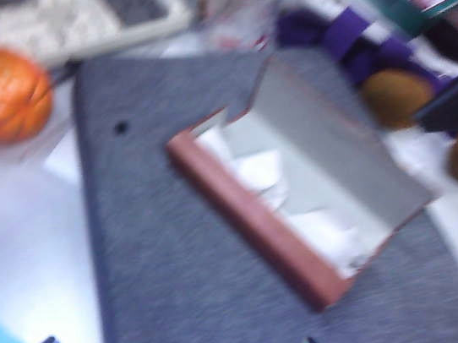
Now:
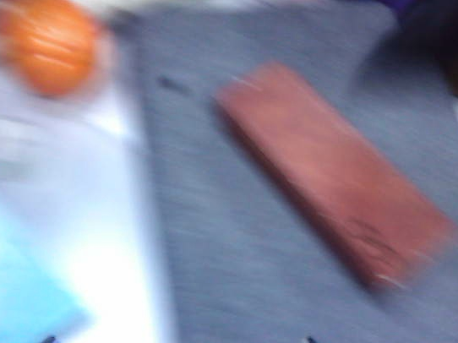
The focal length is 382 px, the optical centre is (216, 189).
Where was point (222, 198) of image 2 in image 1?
[170, 234]
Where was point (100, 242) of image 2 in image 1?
[47, 286]
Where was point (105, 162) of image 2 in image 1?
[52, 204]
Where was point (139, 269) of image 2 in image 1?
[89, 311]
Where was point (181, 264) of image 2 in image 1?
[130, 303]
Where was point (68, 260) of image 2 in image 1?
[13, 308]
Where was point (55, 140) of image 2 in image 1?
out of view
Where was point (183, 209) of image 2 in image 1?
[132, 247]
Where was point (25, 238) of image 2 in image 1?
out of view
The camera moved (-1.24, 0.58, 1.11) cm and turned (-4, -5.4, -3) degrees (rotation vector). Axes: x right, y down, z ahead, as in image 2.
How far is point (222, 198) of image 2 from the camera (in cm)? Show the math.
Same point in image 1: (170, 234)
Lens distortion: small
Without the rotation = (170, 234) rotated by (4, 5.4, 3) degrees = (205, 205)
Shift in x = 205 - 222 = -17 px
Pixels from centre = 205 - 216 = -11 px
Depth = (focal length * move right - pixels from centre * move ahead) / shift = (382 * (-1.24) - (-11) * 1.11) / (-17) = (-473.68 - (-12.21)) / (-17) = -461.47 / (-17) = 27.1 cm
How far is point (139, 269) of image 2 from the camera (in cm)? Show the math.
Same point in image 1: (89, 311)
Lens distortion: small
Without the rotation = (89, 311) rotated by (4, 5.4, 3) degrees = (125, 274)
Shift in x = 125 - 139 = -14 px
Pixels from centre = 125 - 216 = -91 px
Depth = (focal length * move right - pixels from centre * move ahead) / shift = (382 * (-1.24) - (-91) * 1.11) / (-14) = (-473.68 - (-101.01)) / (-14) = -372.67 / (-14) = 26.6 cm
